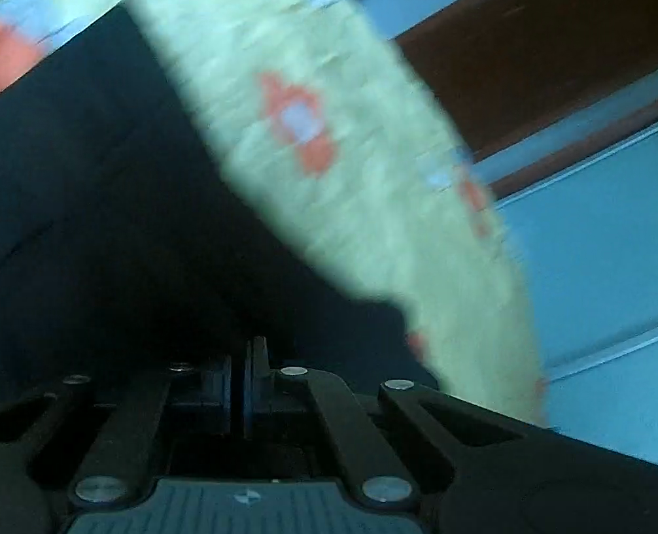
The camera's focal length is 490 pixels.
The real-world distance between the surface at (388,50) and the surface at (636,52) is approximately 2.18 meters.
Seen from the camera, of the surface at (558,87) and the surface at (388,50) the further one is the surface at (558,87).
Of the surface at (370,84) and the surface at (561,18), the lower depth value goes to the surface at (370,84).
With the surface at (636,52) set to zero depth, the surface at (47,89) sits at -1.80 meters.
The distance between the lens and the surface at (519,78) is 2.27 meters.
